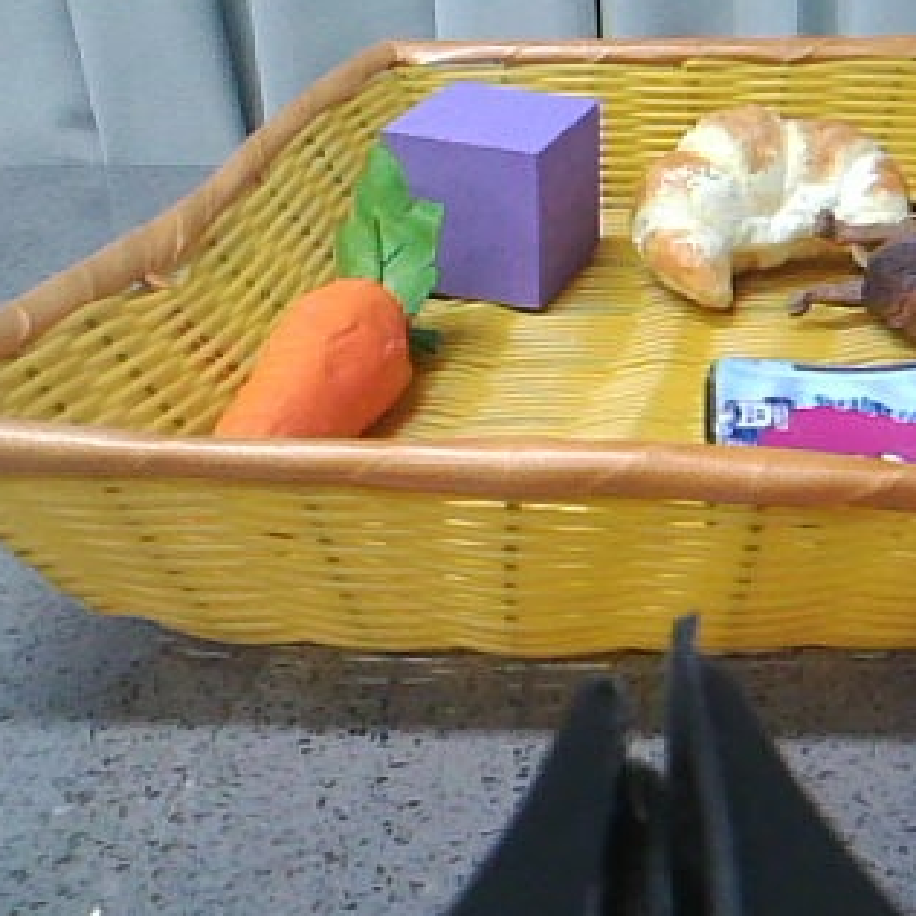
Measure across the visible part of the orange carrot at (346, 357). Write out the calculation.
Actual size ≈ 4.5 cm
Opposite edges: (256, 357), (410, 357)
Size in pixels = 410 - 256 = 154 px
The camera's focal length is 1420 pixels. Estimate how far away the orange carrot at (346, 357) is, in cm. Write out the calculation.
Distance = focal length * actual size / size in pixels = 1420 * 4.5 / 154 = 41.5 cm
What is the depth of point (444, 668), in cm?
31.1
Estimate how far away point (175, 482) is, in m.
0.264
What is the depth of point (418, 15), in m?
0.768
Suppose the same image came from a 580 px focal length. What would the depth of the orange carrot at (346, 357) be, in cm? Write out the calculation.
Distance = focal length * actual size / size in pixels = 580 * 4.5 / 154 = 16.9 cm
